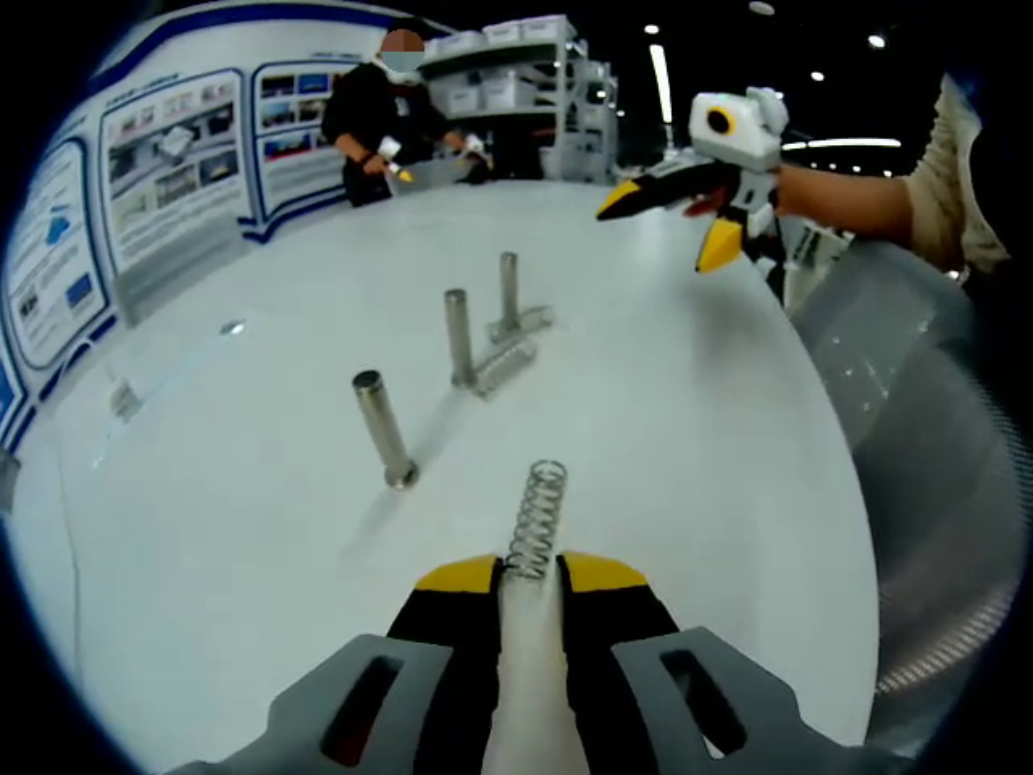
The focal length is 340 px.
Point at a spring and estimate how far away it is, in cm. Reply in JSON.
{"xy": [528, 557], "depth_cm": 12.3}
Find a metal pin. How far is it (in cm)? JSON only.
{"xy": [399, 469], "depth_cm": 14.0}
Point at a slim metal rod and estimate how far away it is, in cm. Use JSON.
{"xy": [457, 314], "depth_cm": 17.5}
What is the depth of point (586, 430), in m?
0.177
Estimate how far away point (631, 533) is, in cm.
13.1
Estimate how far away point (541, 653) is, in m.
0.094
